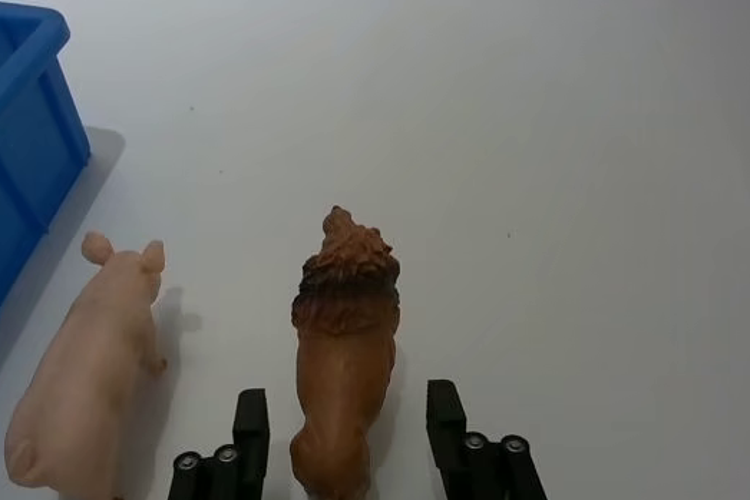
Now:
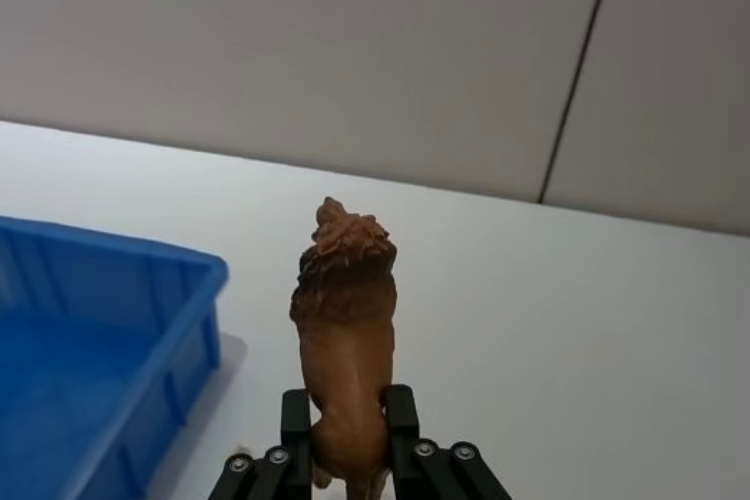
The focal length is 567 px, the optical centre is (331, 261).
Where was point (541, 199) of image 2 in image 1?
out of view
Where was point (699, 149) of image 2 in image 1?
out of view
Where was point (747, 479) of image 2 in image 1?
[710, 224]
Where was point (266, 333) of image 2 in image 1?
[148, 123]
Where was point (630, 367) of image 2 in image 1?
[582, 124]
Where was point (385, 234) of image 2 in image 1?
moved
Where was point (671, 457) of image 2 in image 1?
[629, 211]
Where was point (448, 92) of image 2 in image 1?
out of view
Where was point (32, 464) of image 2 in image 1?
out of view
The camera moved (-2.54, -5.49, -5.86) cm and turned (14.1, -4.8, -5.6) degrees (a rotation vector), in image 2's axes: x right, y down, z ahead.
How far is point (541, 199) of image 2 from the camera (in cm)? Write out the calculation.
Same point in image 1: out of view, so can't triangulate
Depth by eye ≈ 53.2 cm
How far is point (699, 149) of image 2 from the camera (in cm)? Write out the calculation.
Same point in image 1: out of view, so can't triangulate
Depth by eye ≈ 46.7 cm
